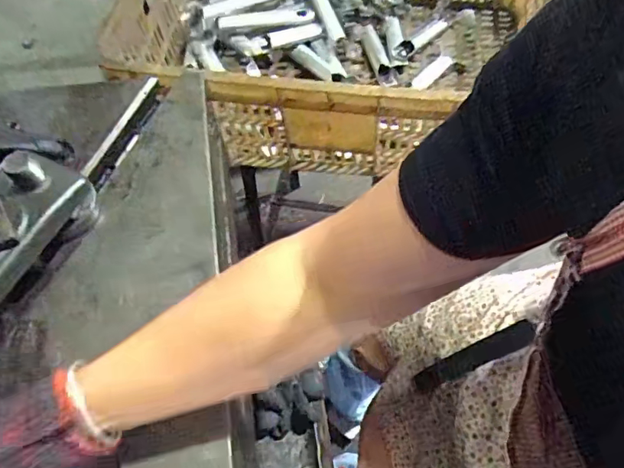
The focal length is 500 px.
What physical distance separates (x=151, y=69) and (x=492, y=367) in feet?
1.682

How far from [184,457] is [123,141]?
35.0 centimetres

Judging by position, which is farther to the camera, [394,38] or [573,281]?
[394,38]

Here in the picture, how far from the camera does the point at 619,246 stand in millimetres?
196

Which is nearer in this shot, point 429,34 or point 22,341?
point 22,341

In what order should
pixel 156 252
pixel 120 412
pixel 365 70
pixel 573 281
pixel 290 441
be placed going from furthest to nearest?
pixel 365 70, pixel 290 441, pixel 156 252, pixel 120 412, pixel 573 281

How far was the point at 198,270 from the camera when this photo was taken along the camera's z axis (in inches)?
18.56

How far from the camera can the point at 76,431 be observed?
0.320 metres

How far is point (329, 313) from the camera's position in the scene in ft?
1.006

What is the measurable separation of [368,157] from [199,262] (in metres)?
0.336

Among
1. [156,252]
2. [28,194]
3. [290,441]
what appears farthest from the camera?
[290,441]

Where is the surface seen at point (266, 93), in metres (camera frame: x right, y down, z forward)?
(-0.053, -0.167, 0.619)

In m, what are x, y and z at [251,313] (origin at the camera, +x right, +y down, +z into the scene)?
(-0.037, 0.049, 0.315)

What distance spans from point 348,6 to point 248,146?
12.69 inches

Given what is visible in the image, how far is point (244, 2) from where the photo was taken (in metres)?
0.840

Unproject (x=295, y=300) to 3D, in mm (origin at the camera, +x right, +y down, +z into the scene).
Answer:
(-10, 41, 308)

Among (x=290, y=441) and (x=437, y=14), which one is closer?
(x=290, y=441)

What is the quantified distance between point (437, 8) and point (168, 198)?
0.605 metres

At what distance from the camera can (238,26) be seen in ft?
2.742

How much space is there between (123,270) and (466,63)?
2.062 feet

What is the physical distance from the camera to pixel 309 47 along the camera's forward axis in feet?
2.685

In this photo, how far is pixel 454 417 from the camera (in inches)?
19.98

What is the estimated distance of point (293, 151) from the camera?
2.370 feet
